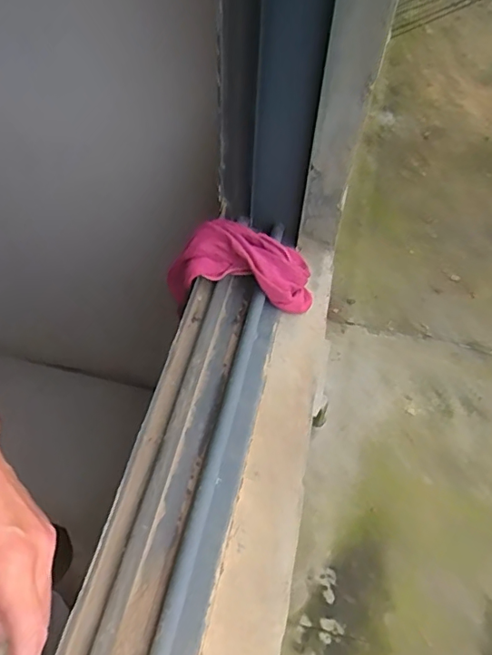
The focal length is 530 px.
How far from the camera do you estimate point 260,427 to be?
0.475 m

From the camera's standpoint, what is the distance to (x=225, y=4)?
39.4 cm

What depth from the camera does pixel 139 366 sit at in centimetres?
122.9

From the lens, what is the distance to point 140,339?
3.853 ft

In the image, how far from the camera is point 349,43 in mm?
405

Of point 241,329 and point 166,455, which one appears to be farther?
point 241,329

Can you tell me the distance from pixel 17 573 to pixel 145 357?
89.8cm

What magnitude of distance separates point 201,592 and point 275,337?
0.799ft

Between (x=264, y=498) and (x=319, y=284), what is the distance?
0.244m

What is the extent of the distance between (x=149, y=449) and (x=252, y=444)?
0.090 m

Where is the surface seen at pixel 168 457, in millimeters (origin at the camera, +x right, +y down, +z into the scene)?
(-62, 105, 422)

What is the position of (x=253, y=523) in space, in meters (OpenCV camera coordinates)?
(0.006, 0.162, 0.432)

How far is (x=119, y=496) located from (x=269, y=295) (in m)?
0.236

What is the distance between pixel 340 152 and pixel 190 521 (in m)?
0.358

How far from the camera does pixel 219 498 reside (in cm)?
42.8

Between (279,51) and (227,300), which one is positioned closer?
(279,51)

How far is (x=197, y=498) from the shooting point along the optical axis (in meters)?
0.409

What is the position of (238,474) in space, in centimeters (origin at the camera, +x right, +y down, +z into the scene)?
(-0.7, 12.4, 44.6)

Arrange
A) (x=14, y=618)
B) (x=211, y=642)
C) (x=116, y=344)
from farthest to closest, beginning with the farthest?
1. (x=116, y=344)
2. (x=211, y=642)
3. (x=14, y=618)

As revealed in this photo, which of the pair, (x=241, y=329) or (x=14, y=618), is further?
(x=241, y=329)

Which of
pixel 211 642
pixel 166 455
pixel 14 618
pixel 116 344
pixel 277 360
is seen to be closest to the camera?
pixel 14 618

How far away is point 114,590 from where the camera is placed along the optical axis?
0.371 metres

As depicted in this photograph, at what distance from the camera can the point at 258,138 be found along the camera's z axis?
18.98 inches
